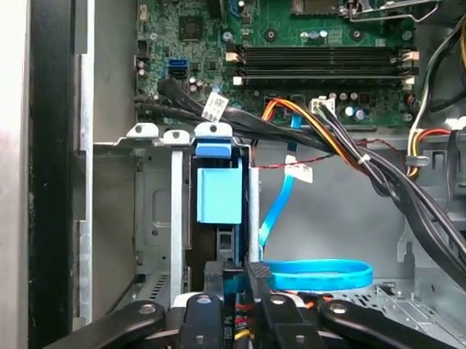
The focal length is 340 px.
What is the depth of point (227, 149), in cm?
16.0
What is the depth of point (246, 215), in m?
0.175
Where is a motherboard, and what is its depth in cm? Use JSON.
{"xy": [251, 21], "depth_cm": 30.6}
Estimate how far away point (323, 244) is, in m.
0.318
